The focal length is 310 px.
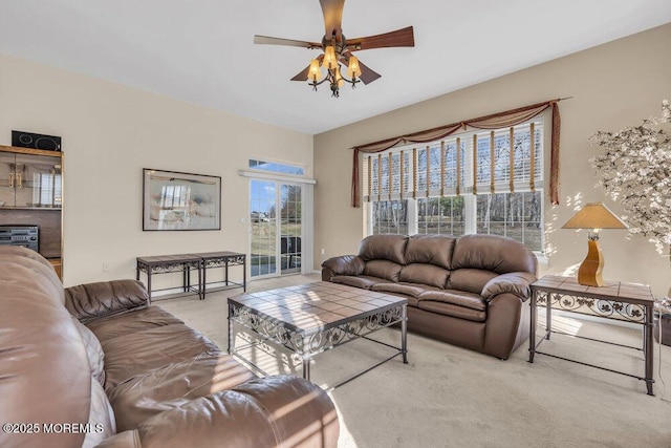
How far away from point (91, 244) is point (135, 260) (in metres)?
0.57

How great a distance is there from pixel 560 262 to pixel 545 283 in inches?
59.5

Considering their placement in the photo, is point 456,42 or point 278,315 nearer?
point 278,315

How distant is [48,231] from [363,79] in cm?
417

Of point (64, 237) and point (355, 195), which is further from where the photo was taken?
point (355, 195)

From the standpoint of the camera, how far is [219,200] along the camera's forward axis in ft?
17.8

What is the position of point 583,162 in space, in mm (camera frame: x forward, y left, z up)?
(3584, -2850, 711)

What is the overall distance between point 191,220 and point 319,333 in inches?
154

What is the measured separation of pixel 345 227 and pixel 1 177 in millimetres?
4810

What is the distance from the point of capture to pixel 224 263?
5262 millimetres

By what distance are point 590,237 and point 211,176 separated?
5.10m

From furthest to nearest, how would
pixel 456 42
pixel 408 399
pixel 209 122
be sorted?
1. pixel 209 122
2. pixel 456 42
3. pixel 408 399

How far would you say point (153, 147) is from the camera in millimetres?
4711

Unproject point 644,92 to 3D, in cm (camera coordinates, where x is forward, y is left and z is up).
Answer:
(326, -322, 137)

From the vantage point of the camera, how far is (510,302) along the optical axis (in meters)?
2.59

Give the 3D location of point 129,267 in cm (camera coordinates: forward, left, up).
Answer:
(450, 297, -62)

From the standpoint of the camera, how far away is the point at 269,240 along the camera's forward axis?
627 cm

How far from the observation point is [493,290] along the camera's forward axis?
2701mm

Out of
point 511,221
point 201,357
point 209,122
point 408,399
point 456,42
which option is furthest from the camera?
point 209,122

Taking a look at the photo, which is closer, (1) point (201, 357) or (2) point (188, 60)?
(1) point (201, 357)

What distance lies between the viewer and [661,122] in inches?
122

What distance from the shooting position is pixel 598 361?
2582 millimetres

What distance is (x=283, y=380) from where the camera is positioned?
1.05 meters
